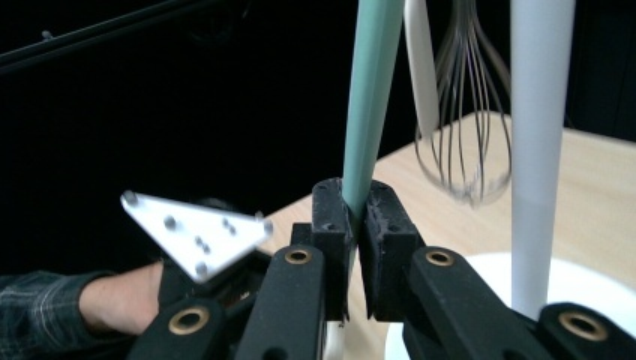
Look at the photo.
Straight-line distance, the tall pole at (540, 150) to pixel (576, 27): 49.8 inches.
Between pixel (159, 234) and the tall pole at (540, 150), the nearer to the camera turns out to be the tall pole at (540, 150).
Measured from the camera, pixel (351, 210) is 3.6 inches away.
The 3D distance between pixel (357, 329) and pixel (588, 266) comes to 8.4 inches.
The photo places pixel (387, 293) at a depth of 3.1 inches.
From the viewpoint of this photo, pixel (357, 329) is 11.9 inches away.
In the real scene, pixel (387, 293) and pixel (351, 210) are separated by 1.0 inches, point to point.
